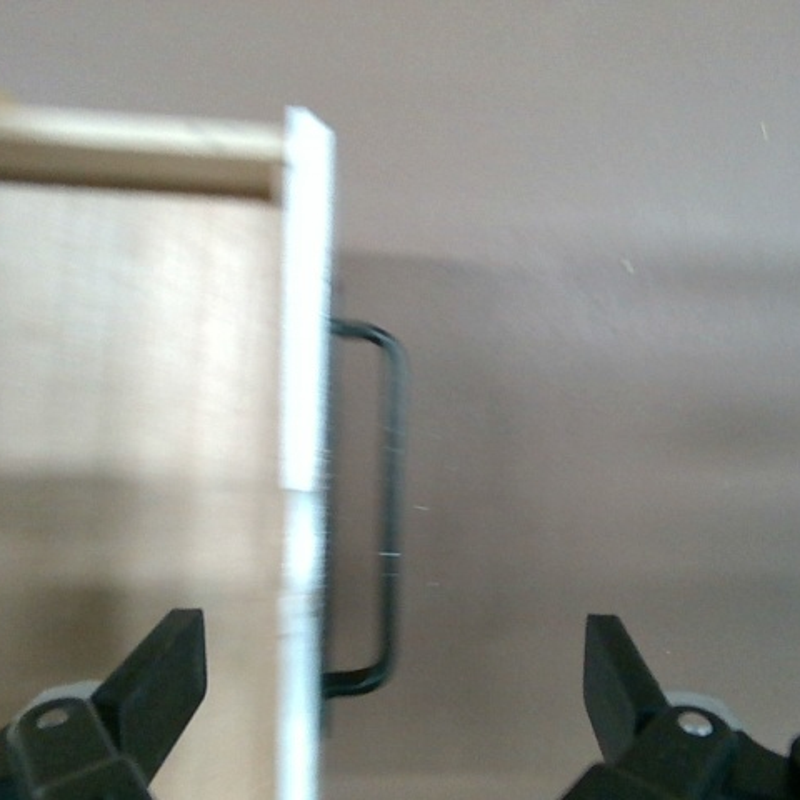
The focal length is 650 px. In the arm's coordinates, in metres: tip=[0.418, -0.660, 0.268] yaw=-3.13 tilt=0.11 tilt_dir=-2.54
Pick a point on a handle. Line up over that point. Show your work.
Handle: at (384, 517)
Spot straight below the gripper: (385, 491)
Error right in the picture: about -0.001 m
Error up in the picture: about -0.018 m
Picture right, in the arm's axes = (cos(yaw), sin(yaw)) = (cos(-3.13), sin(-3.13)) = (-1.000, -0.012)
Picture up, in the arm's axes = (-sin(yaw), cos(yaw)) = (0.012, -1.000)
Move = error right * picture right + error up * picture up = -0.001 * (-1.000, -0.012) + (-0.018) * (0.012, -1.000) = (0.001, 0.018) m
Goal = tip + move = (0.418, -0.660) + (0.001, 0.018) = (0.419, -0.642) m
Length of the move = sqrt(0.001^2 + 0.018^2) = 0.018 m
Already lined up (within 0.02 m)? 0.018 < 0.02, so yes
